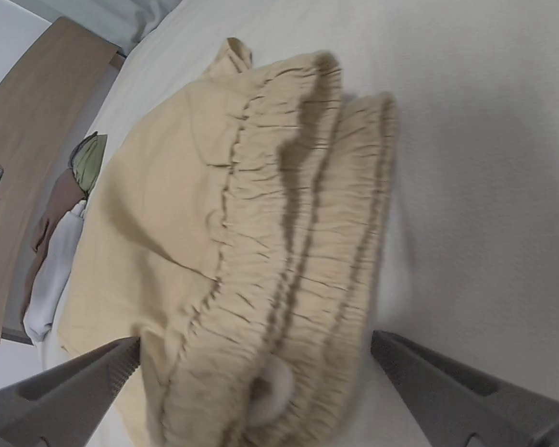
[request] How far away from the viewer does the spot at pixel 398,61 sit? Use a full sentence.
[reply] From the viewpoint of this photo, the spot at pixel 398,61 is 3.7 inches away.
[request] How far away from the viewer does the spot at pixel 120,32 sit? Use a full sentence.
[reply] From the viewpoint of this photo, the spot at pixel 120,32 is 35.6 inches away.
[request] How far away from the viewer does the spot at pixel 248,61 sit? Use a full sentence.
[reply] From the viewpoint of this photo, the spot at pixel 248,61 is 6.6 inches away.
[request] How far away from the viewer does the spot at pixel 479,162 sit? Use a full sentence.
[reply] From the viewpoint of this photo, the spot at pixel 479,162 is 2.6 inches away.
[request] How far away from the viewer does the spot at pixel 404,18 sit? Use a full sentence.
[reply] From the viewpoint of this photo, the spot at pixel 404,18 is 3.8 inches away.
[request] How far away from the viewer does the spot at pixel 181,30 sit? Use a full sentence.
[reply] From the viewpoint of this photo, the spot at pixel 181,30 is 17.2 inches away.
